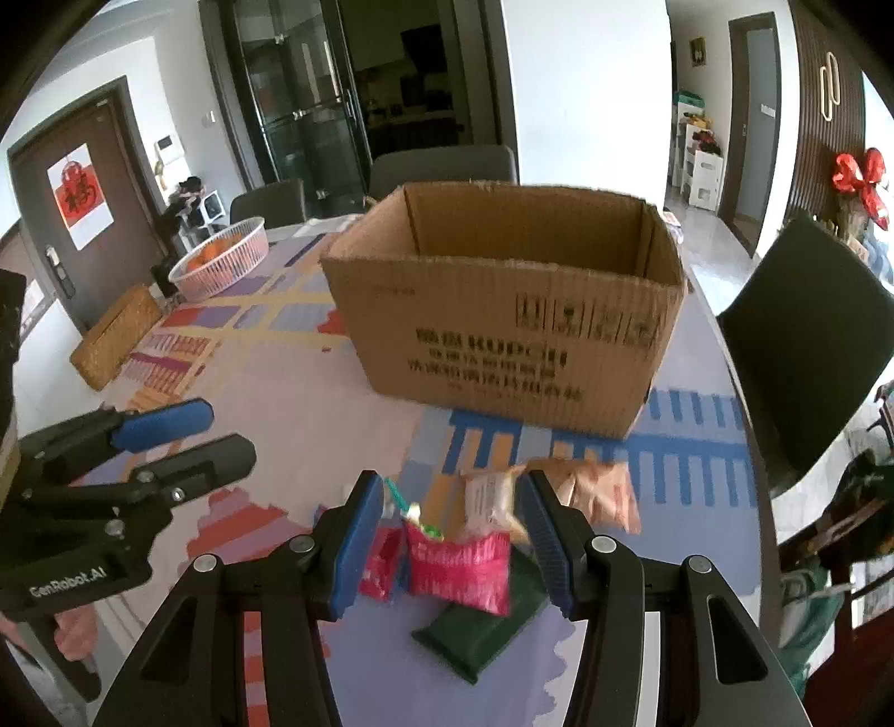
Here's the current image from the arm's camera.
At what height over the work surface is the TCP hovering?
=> ~4.7 inches
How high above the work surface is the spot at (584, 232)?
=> ~4.4 inches
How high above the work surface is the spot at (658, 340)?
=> ~4.5 inches
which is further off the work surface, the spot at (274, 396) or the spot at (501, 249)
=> the spot at (501, 249)
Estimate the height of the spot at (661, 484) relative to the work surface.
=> ~0.0 inches
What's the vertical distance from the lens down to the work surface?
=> ~9.4 inches
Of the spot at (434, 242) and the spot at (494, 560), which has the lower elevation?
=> the spot at (494, 560)
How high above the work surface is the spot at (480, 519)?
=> ~1.0 inches
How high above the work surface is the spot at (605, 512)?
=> ~1.3 inches
